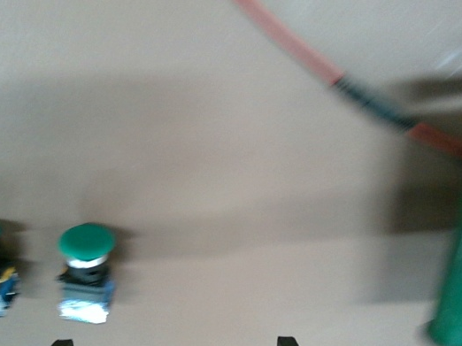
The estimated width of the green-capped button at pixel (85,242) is 38 millimeters.
